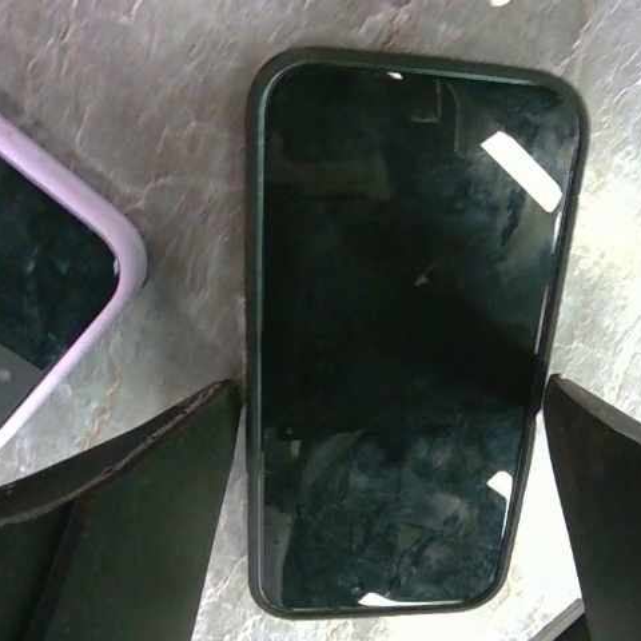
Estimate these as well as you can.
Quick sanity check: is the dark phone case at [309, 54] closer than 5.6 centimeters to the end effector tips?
No.
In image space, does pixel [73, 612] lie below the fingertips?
Yes.
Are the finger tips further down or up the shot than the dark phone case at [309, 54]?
Down.
